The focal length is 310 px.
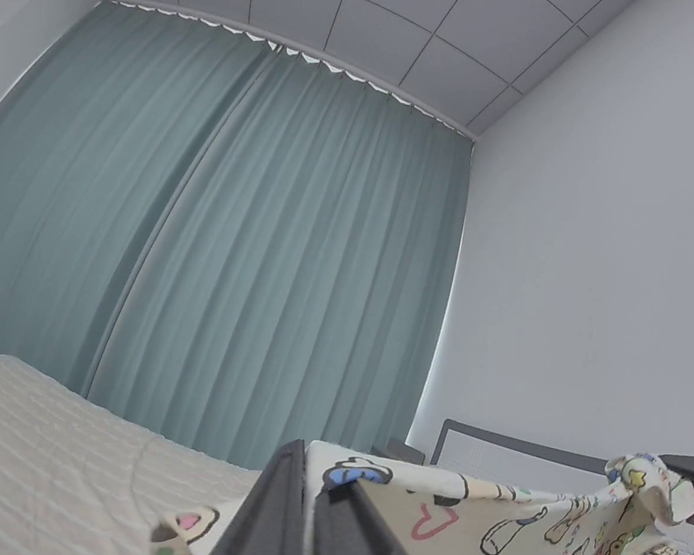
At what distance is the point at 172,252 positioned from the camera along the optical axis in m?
1.382

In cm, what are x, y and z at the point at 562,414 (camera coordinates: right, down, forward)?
(73.6, 44.8, 87.8)

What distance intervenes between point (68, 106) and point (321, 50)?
5.832 ft

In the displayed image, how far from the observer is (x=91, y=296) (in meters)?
1.190

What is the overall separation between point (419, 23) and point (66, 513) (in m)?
2.586

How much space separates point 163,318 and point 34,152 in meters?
1.358

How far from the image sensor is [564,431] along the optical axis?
835mm

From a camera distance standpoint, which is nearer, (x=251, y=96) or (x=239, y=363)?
(x=239, y=363)

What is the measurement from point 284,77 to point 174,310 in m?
1.670

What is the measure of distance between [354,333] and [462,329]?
1.947 ft

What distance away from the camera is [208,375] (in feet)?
4.328

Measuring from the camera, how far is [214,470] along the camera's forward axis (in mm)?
901

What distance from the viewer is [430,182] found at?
2.053 meters

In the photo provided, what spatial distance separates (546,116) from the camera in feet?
5.052

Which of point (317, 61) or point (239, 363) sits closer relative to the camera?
point (239, 363)

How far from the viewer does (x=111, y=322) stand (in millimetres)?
1193

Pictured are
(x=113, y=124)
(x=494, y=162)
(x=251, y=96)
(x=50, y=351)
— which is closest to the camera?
(x=50, y=351)

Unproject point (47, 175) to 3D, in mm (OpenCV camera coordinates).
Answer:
(-1669, -608, 1196)

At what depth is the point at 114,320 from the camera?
1209 millimetres

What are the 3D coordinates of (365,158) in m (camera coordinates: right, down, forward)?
(0.126, -0.759, 1.907)

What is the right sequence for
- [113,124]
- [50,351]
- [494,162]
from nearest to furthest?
[50,351]
[113,124]
[494,162]

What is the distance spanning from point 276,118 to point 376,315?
4.397ft

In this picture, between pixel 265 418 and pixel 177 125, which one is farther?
pixel 177 125
